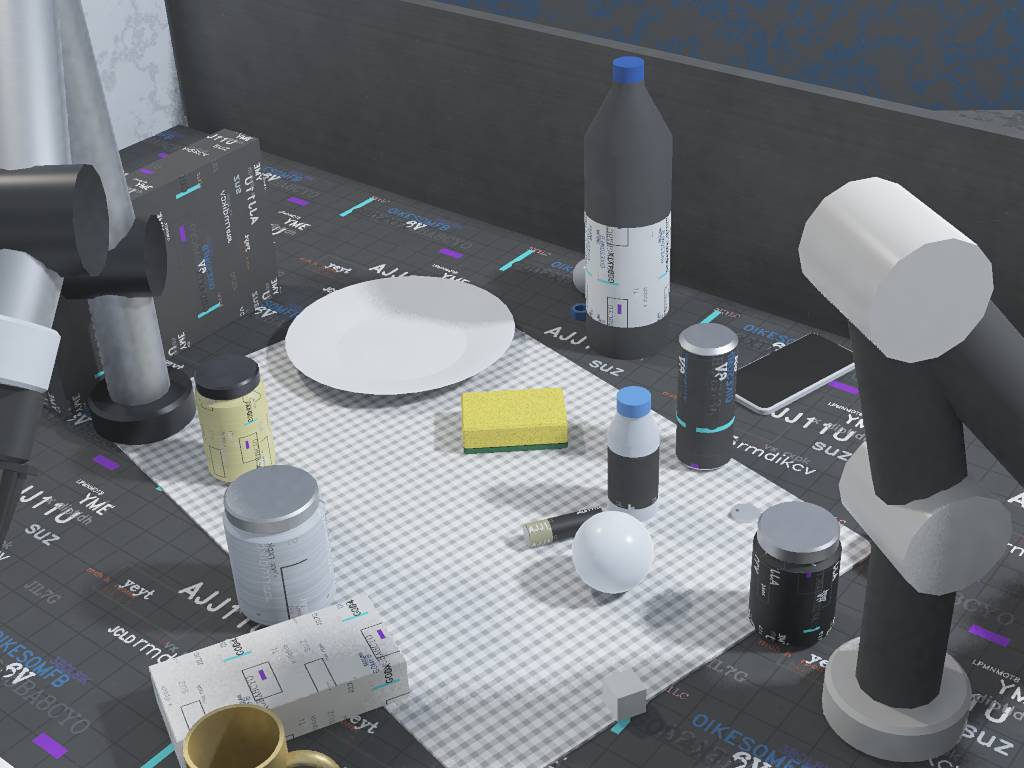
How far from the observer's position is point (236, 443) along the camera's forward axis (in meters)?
1.32

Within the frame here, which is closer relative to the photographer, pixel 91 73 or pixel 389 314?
pixel 91 73

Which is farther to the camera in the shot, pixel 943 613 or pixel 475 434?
pixel 475 434

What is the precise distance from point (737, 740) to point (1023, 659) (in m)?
0.24

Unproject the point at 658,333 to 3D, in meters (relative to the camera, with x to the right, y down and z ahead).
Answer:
(0.154, -0.053, 1.509)

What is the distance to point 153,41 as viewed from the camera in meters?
2.02

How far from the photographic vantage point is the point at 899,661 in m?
1.01

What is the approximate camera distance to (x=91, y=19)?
6.327 ft

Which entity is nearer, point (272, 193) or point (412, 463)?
point (412, 463)

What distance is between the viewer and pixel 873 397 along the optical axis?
2.931ft

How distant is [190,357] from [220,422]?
0.27 meters

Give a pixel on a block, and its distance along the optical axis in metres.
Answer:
(624, 695), 1.069 metres

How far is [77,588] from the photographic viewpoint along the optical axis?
1237 mm

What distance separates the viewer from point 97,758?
107.3 cm

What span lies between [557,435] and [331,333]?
32.6cm

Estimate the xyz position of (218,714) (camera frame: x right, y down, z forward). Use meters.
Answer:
(-0.196, 0.221, 0.960)

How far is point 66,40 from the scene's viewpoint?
1184 millimetres

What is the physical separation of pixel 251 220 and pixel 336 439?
12.63 inches
